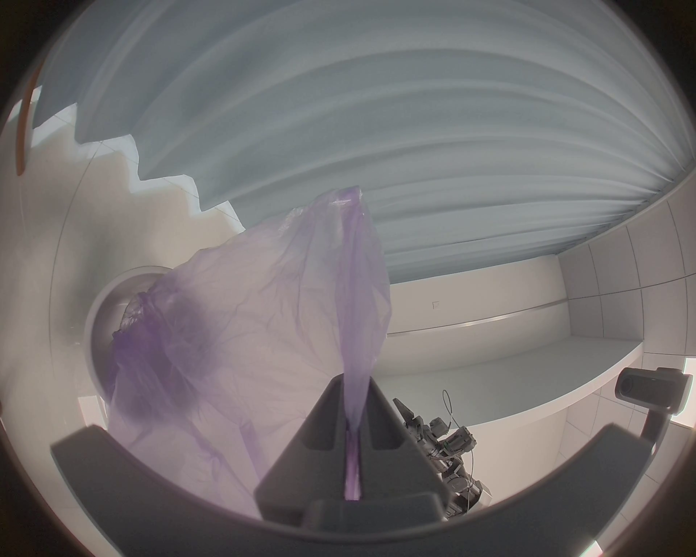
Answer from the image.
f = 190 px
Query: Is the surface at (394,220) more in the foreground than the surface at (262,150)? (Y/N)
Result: N
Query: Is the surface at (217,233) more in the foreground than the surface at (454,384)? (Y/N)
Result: Y
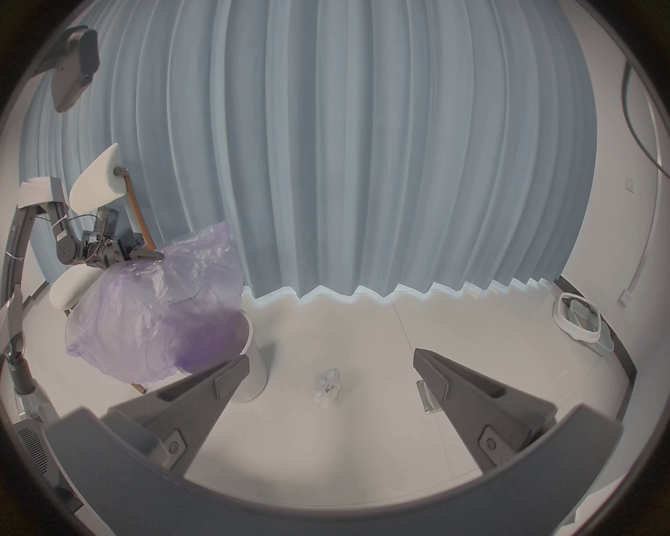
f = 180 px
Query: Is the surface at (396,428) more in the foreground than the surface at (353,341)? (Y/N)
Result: Y
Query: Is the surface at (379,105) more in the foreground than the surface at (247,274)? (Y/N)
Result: Y
